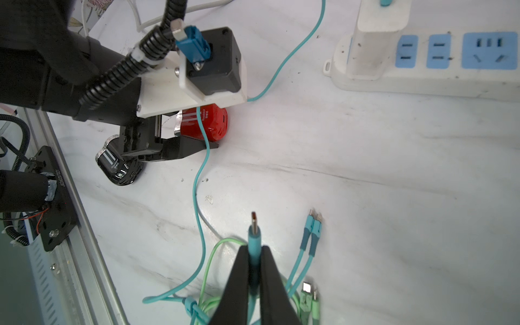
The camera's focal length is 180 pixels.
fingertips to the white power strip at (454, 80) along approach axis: 10.7 centimeters
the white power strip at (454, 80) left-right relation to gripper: right
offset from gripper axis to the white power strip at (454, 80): right by 17.2 centimeters, up by 7.2 centimeters
